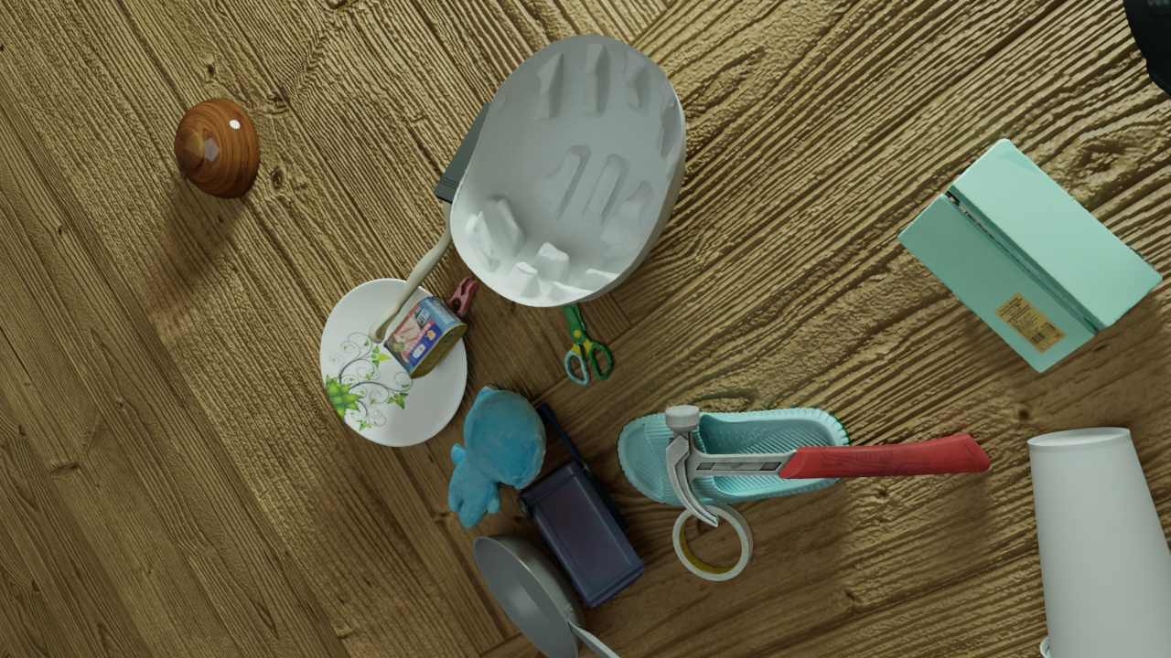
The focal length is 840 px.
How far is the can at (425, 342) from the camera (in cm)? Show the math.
Edges: (398, 362), (451, 309)
True span across the view ≈ 9.7 cm
Span in the image = √((451 − 398)² + (362 − 309)²) = 75 px
Depth = focal length × true span ÷ span in the image = 840 × 9.7 ÷ 75 = 108.6 cm
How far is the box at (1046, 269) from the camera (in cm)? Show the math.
Edges: (956, 179), (1111, 326)
True span across the view ≈ 19.7 cm
Span in the image = √((1111 − 956)² + (326 − 179)²) = 214 px
Depth = focal length × true span ÷ span in the image = 840 × 19.7 ÷ 214 = 77.3 cm
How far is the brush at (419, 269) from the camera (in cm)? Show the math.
Edges: (450, 203), (371, 340)
True span across the view ≈ 20.3 cm
Span in the image = √((450 − 371)² + (340 − 203)²) = 158 px
Depth = focal length × true span ÷ span in the image = 840 × 20.3 ÷ 158 = 107.9 cm
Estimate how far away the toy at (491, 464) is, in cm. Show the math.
Edges: (523, 397), (466, 528)
True span across the view ≈ 18.1 cm
Span in the image = √((523 − 466)² + (528 − 397)²) = 143 px
Depth = focal length × true span ÷ span in the image = 840 × 18.1 ÷ 143 = 106.3 cm
